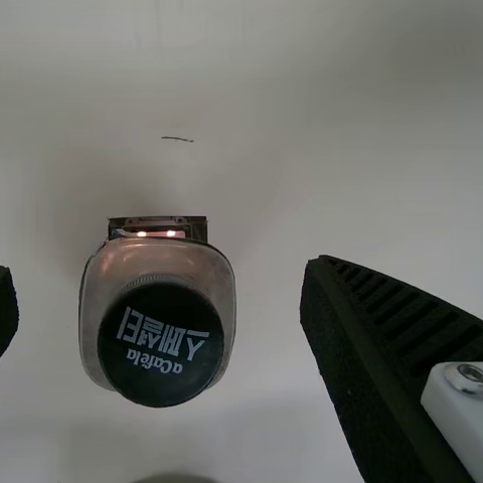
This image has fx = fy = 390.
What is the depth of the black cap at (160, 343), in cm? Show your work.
True size ~ 3.7 cm
Edge pixels: (147, 406), (174, 282)
Size in pixels = sqrt((174 - 147)**2 + (406 - 282)**2) = 127 px
Distance = focal length * true size / size in pixels = 390 * 3.7 / 127 = 11.4 cm
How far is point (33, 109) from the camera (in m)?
0.27
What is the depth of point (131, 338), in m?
0.11
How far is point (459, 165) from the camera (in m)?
0.30
